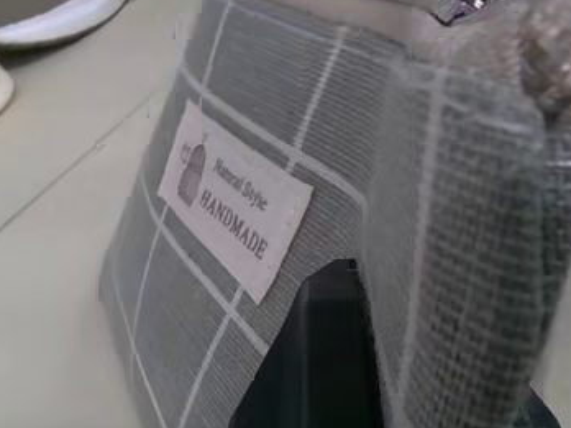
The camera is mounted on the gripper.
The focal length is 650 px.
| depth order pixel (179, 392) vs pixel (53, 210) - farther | pixel (53, 210) |
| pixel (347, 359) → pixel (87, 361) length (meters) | 0.158 |
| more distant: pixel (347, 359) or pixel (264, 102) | pixel (264, 102) |
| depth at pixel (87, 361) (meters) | 0.205 |
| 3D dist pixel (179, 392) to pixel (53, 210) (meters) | 0.176 |
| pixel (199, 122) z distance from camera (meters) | 0.163 |
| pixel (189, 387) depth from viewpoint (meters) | 0.143 |
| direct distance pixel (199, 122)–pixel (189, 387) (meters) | 0.064 |
